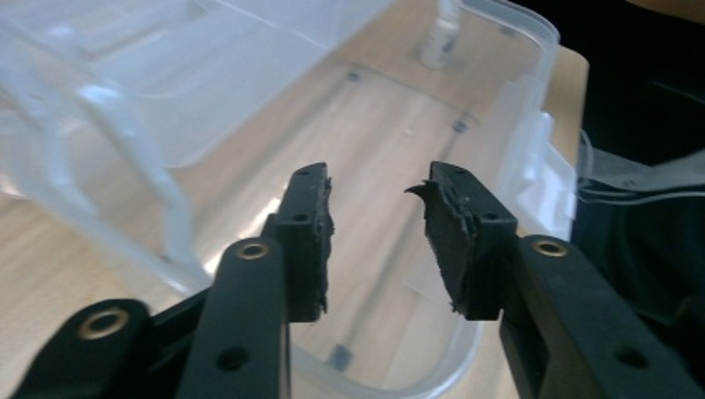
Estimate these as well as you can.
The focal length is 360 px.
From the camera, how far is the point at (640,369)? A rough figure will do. approximately 49 mm
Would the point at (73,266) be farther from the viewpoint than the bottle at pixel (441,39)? nope
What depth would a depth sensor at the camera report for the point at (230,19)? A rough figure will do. approximately 405 mm
